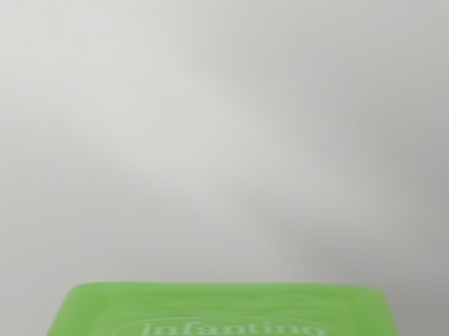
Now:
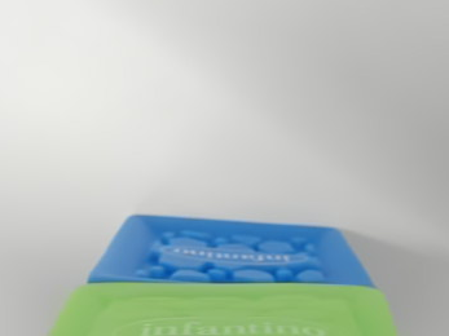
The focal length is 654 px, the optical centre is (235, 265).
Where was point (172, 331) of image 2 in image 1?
moved
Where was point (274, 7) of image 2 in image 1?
out of view
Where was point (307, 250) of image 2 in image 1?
out of view
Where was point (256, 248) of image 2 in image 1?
out of view
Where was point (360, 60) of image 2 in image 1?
out of view
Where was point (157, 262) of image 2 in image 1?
out of view
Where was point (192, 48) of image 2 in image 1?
out of view
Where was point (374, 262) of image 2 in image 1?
out of view
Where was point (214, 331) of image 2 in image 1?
moved
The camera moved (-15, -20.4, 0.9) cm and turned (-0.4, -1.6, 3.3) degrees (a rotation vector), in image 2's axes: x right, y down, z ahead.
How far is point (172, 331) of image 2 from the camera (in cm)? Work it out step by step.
In image 1: it moved, so can't triangulate
Estimated depth ≈ 9.4 cm
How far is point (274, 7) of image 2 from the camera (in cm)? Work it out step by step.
In image 1: out of view, so can't triangulate
Estimated depth ≈ 15.1 cm
